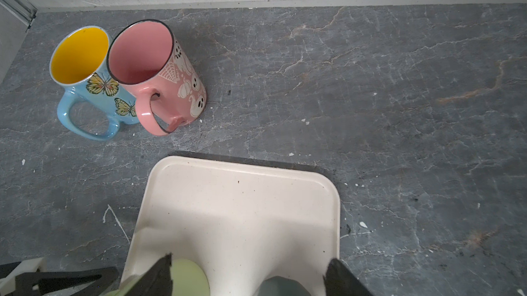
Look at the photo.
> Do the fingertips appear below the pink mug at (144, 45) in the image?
yes
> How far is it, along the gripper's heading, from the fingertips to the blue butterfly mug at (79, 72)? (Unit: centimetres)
24.8
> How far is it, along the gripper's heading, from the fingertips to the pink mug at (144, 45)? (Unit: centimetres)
24.2
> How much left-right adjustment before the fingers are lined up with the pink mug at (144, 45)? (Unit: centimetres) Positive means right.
-14.3
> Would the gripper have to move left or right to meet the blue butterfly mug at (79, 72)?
left
